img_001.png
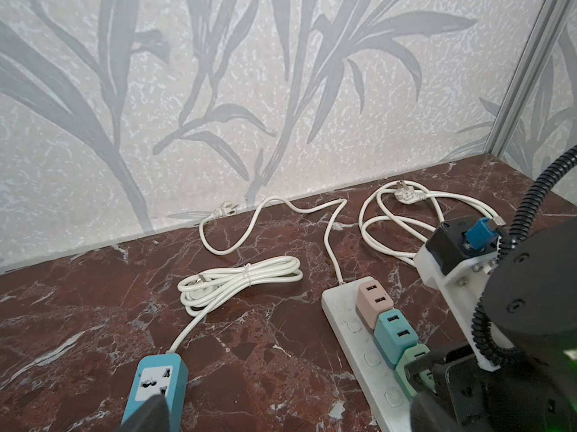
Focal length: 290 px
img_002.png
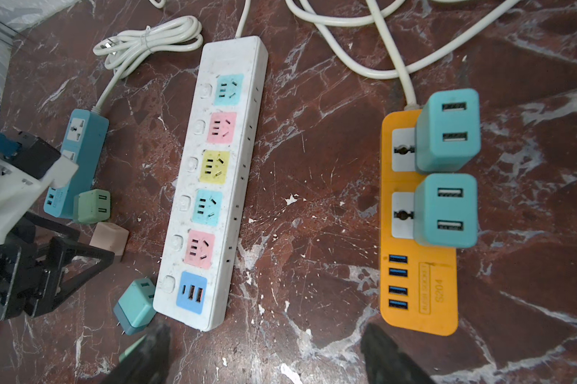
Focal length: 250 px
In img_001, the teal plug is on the right.
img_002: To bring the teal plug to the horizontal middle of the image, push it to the left.
